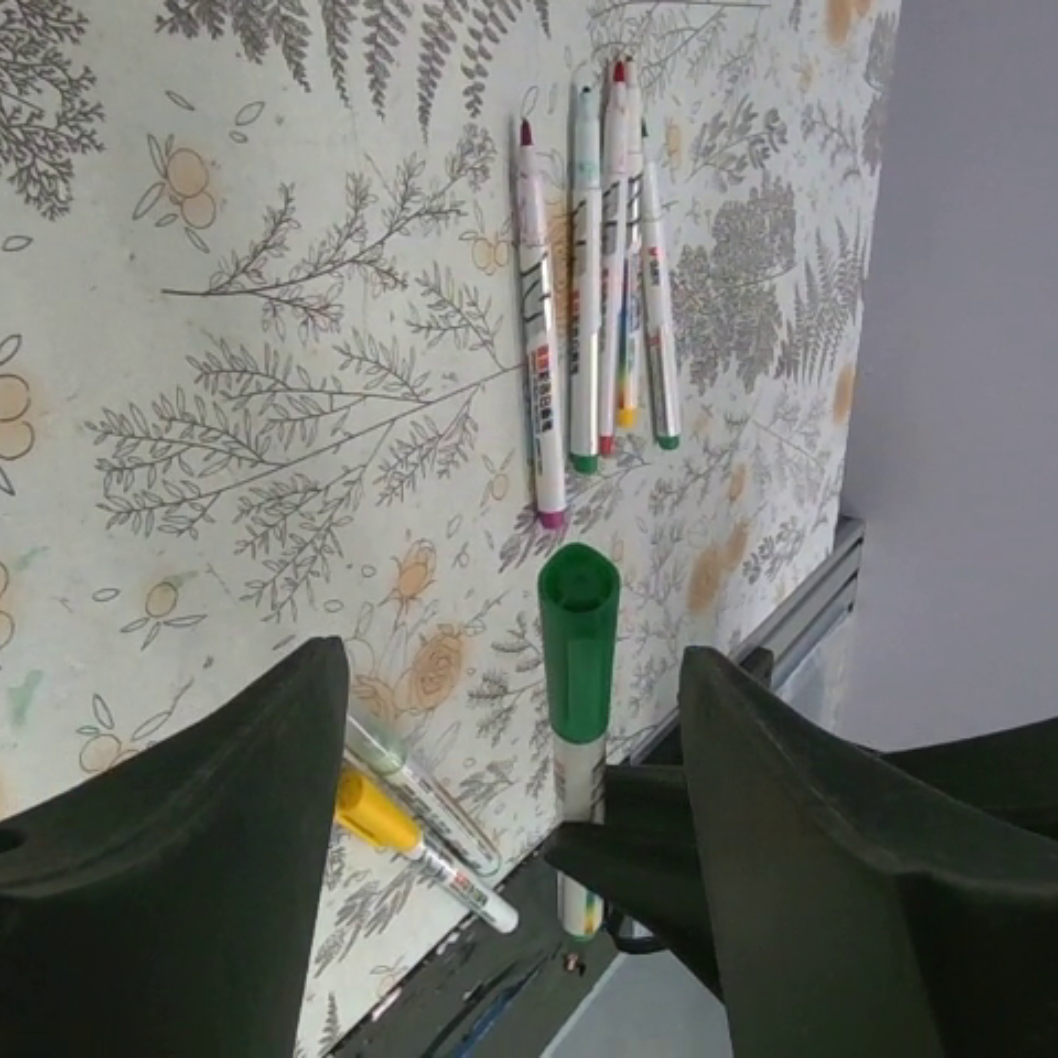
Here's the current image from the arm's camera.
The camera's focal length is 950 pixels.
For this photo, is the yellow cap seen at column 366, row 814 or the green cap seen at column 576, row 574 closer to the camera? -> the green cap
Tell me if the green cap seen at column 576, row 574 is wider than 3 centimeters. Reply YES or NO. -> NO
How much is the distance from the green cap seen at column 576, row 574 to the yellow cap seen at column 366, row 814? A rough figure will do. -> 17 centimeters
